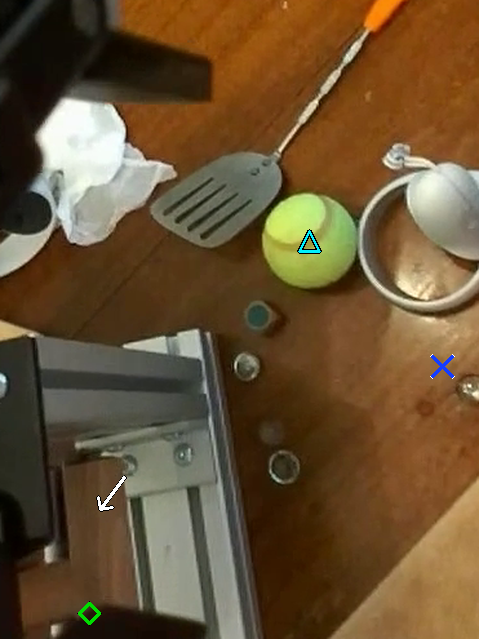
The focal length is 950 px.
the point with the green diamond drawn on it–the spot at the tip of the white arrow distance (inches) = 13.9
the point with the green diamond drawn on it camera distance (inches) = 6.7
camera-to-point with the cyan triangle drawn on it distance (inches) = 23.7
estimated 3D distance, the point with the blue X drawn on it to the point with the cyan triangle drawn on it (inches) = 4.8
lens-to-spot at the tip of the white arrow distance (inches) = 20.3
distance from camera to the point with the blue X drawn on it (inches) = 24.8
